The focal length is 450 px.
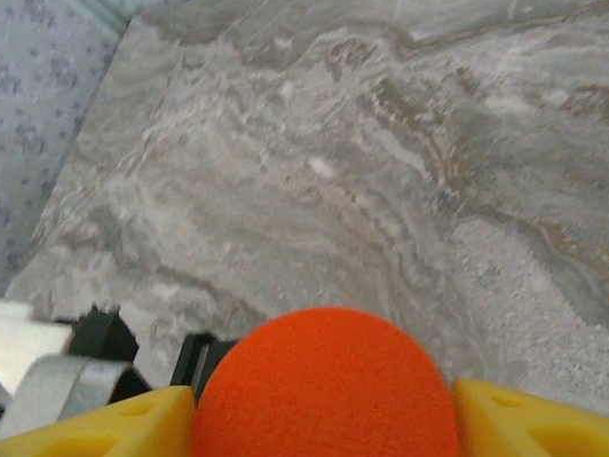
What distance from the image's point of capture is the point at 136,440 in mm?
69

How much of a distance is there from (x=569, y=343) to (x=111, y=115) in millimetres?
608

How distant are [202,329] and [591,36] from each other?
0.382 metres

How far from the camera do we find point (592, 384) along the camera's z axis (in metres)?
0.238

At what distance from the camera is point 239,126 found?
0.475 meters

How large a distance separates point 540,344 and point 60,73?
2.420 feet

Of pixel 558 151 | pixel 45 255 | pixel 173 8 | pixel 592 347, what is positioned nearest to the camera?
pixel 592 347

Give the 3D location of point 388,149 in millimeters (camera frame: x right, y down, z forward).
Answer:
(69, -65, 367)

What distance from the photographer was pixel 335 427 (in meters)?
0.081

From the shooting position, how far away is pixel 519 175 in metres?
0.303

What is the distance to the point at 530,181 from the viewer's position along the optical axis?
11.69 inches

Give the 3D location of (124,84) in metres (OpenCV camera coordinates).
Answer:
(-0.256, -0.205, 0.642)

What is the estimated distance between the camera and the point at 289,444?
0.081m

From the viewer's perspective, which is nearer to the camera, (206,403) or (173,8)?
(206,403)

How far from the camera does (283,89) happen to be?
46.1cm

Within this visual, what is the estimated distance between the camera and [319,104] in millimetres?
427

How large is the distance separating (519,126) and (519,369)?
0.169 meters

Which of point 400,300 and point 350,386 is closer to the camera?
point 350,386

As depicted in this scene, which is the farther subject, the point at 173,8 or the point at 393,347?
the point at 173,8

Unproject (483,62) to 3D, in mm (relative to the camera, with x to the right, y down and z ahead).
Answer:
(142, -132, 351)

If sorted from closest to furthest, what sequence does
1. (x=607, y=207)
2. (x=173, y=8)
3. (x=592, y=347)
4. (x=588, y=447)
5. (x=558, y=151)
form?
(x=588, y=447), (x=592, y=347), (x=607, y=207), (x=558, y=151), (x=173, y=8)

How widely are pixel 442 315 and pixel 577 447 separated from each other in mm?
231

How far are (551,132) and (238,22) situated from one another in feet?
1.308
